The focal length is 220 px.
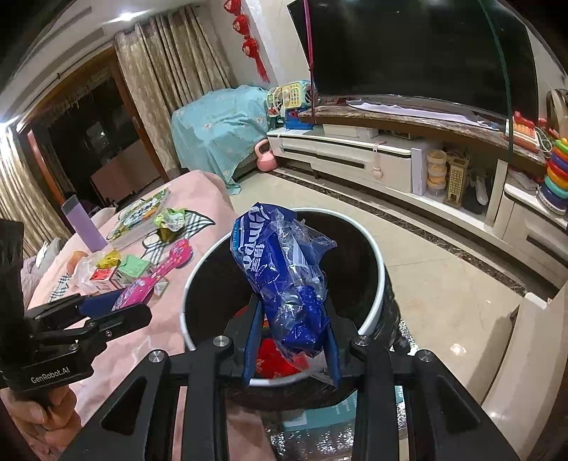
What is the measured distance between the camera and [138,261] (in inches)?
10.55

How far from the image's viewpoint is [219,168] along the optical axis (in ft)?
5.11

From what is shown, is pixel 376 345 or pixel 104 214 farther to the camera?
pixel 104 214

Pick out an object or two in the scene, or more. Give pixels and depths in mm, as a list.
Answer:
- blue plastic bag [284,280]: 103 mm
- open bin [382,280]: 156 mm

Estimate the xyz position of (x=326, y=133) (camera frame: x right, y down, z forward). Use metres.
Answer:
(0.213, -0.620, 1.108)

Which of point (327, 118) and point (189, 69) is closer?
point (327, 118)

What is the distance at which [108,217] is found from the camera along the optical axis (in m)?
1.62

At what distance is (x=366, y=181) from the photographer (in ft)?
3.38

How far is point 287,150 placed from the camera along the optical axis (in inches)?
57.49

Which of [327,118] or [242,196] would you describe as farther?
[242,196]

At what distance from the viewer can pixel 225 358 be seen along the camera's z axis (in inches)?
2.80

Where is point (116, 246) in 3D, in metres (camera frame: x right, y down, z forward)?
(-0.426, 0.008, 0.419)

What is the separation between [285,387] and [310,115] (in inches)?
49.38

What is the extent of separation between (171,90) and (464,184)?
105.55 inches

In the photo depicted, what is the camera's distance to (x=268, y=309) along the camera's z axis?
99 mm

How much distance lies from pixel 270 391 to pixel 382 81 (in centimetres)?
117.7

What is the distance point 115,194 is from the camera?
9.430 feet

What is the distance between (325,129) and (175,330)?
120.5 centimetres
